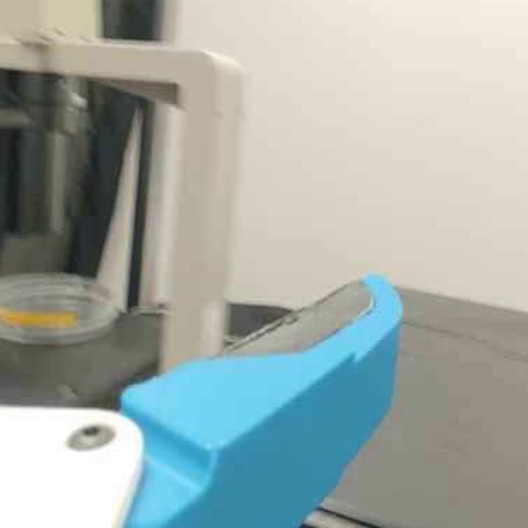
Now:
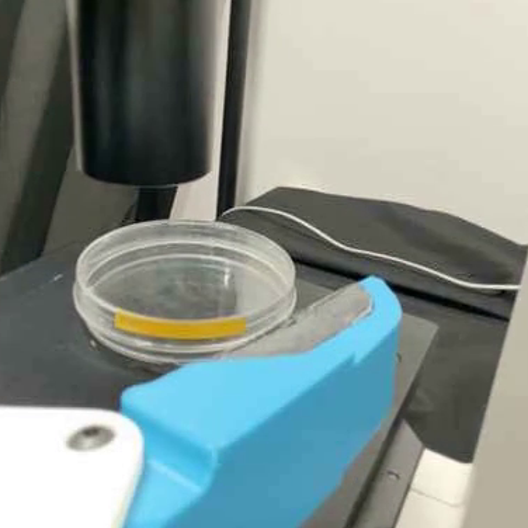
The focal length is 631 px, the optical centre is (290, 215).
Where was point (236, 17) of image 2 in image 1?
[140, 157]
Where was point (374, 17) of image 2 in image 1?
[245, 157]
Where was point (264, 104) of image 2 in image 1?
[164, 225]
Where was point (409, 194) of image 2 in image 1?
[279, 294]
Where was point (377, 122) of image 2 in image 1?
[251, 237]
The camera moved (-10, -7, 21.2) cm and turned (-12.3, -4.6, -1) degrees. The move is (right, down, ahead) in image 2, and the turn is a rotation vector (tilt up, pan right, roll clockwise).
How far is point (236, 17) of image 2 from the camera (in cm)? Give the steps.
Same point in image 1: (140, 157)
Lens distortion: small
With the camera's turn undone = (140, 157) rotated by (12.3, 4.6, 1) degrees = (190, 15)
Parallax in x = 190 - 236 = -46 px
Pixels from centre = 190 - 290 = -100 px
Depth = (focal length · move right - pixels from centre · move ahead) / parallax = (631 · (-10) - (-100) · 21.2) / (-46) = (-6310 - (-2120)) / (-46) = -4190 / (-46) = 91.1 cm
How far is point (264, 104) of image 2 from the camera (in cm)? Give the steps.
Same point in image 1: (164, 225)
Lens distortion: small
With the camera's turn undone = (164, 225) rotated by (12.3, 4.6, 1) degrees = (215, 87)
Parallax in x = 215 - 264 = -49 px
Pixels from centre = 215 - 290 = -75 px
Depth = (focal length · move right - pixels from centre · move ahead) / parallax = (631 · (-10) - (-75) · 21.2) / (-49) = (-6310 - (-1590)) / (-49) = -4720 / (-49) = 96.3 cm
